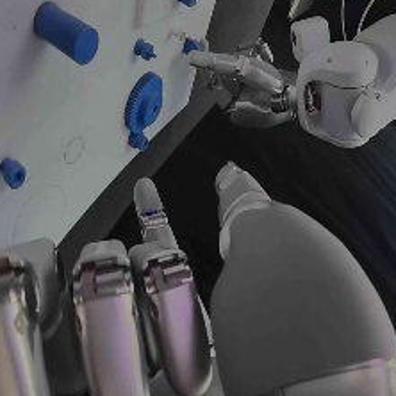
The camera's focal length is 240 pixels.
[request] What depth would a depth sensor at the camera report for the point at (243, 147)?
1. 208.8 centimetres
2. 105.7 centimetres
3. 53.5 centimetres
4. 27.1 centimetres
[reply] 2
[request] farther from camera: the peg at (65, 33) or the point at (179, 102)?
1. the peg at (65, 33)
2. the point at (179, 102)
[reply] 2
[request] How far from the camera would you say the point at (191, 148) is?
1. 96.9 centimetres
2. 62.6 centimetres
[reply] 1
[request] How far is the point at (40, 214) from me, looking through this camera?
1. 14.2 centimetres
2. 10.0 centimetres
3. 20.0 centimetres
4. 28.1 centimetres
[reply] 3
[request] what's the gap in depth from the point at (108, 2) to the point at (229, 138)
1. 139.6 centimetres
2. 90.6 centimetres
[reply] 2
